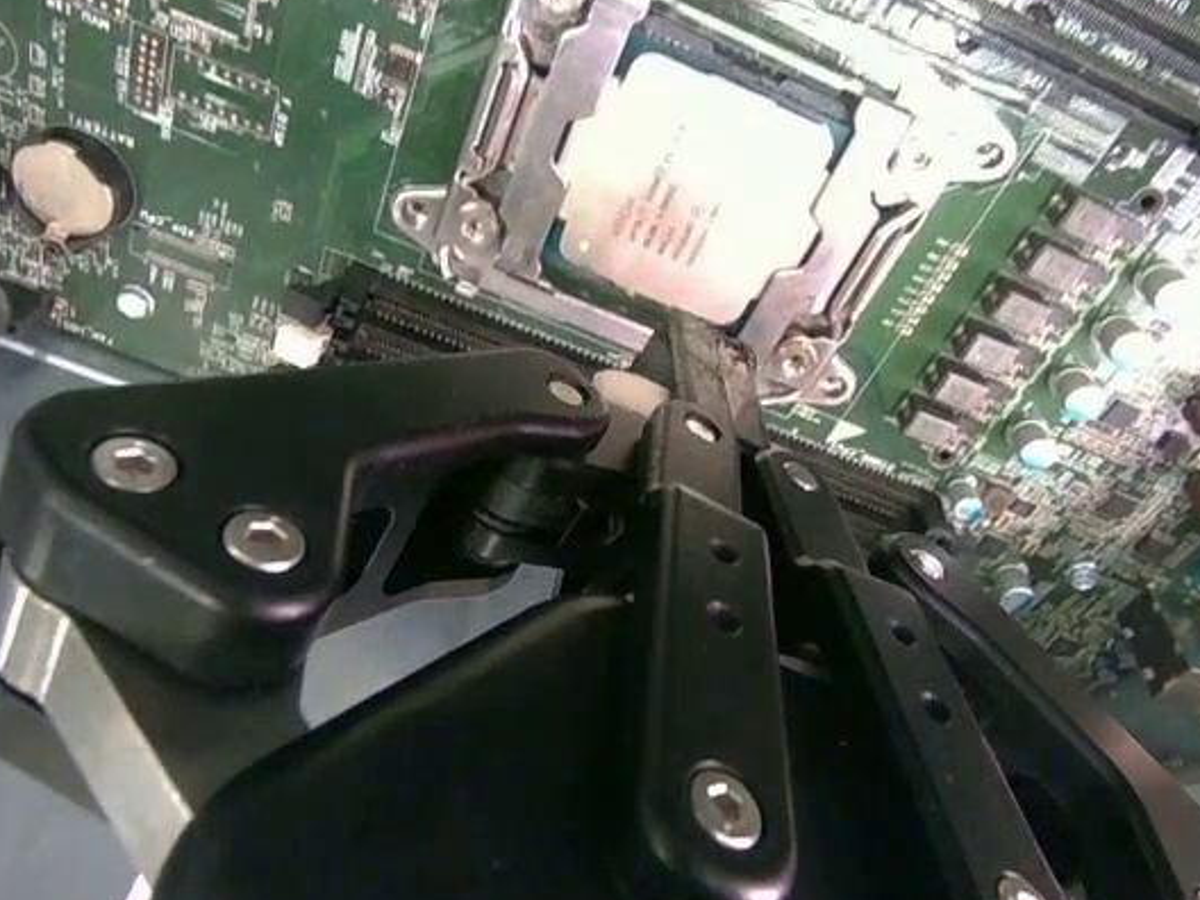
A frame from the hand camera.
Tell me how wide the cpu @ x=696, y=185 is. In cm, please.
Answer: Approximately 4.9 centimetres.
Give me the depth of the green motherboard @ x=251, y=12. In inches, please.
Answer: It's about 6.4 inches away.
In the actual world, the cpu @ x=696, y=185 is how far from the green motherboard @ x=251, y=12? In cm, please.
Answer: Straight line: 8.7 centimetres.
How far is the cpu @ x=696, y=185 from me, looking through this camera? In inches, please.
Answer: The cpu @ x=696, y=185 sits about 6.5 inches away.
